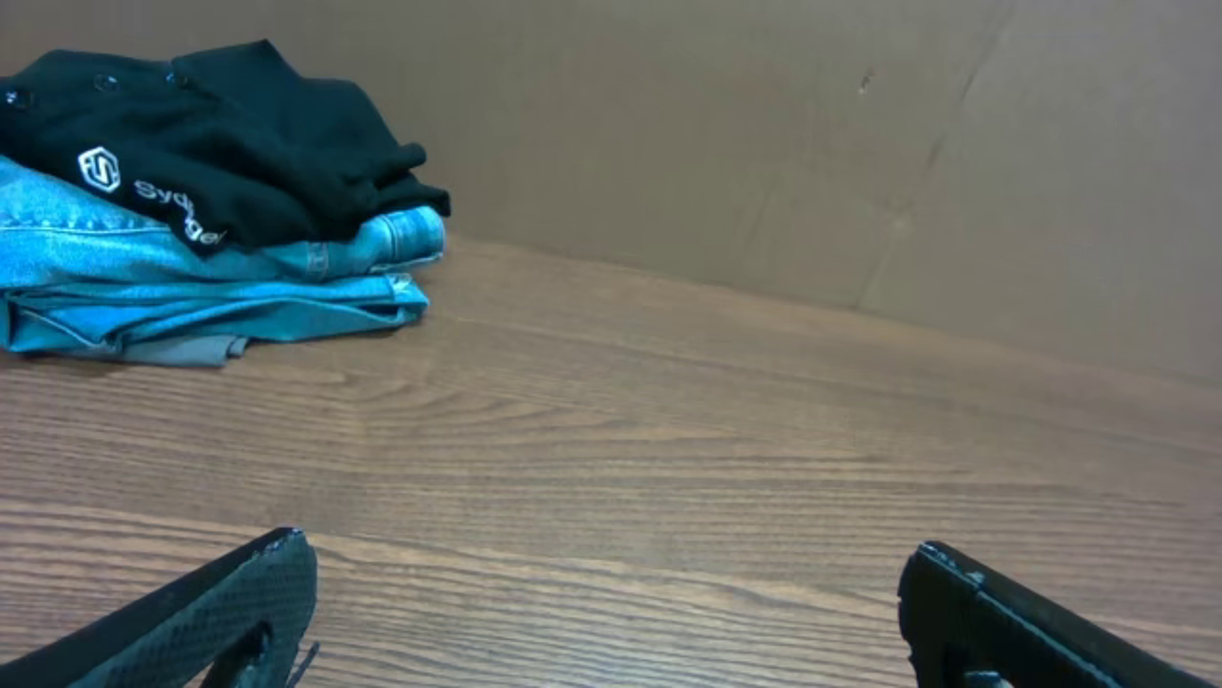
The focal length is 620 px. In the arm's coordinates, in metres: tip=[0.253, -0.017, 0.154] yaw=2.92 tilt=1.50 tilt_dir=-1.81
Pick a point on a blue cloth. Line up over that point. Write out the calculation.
Blue cloth: at (111, 295)
Where the gripper would land: below the picture
Offset right in the picture: about -0.235 m
Offset up in the picture: about 0.221 m
Picture right, in the arm's axes = (cos(yaw), sin(yaw)) = (cos(2.92), sin(2.92)) = (-0.976, 0.220)
Picture up, in the arm's axes = (-sin(yaw), cos(yaw)) = (-0.220, -0.976)
Move = offset right * picture right + offset up * picture up = -0.235 * (-0.976, 0.220) + 0.221 * (-0.220, -0.976) = (0.181, -0.267) m
Target = tip + move = (0.253, -0.017) + (0.181, -0.267) = (0.434, -0.284) m
Length of the move = sqrt(0.181^2 + (-0.267)^2) = 0.323 m
Lined up to begin with (within 0.02 m)? 0.323 >= 0.02, so no
